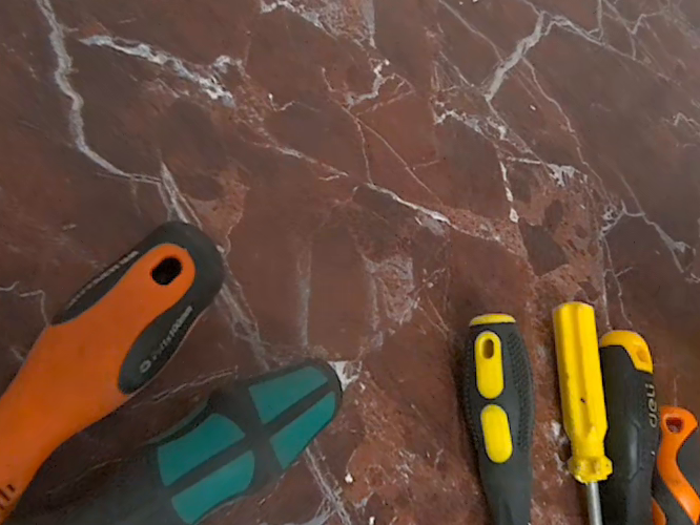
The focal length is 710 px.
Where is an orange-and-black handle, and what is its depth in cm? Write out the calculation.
Pixel: (126, 319)
Endpoints: (23, 363), (90, 424)
Size in pixels = √((90 − 23)² + (424 − 363)²) = 91 px
True size ≈ 2.2 cm
Depth = focal length × true size / size in pixels = 710 × 2.2 / 91 = 17.2 cm
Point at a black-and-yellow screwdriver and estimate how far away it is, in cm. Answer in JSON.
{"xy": [497, 402], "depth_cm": 25.9}
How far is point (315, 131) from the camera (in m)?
0.277
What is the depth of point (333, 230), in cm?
26.8
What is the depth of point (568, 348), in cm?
30.0
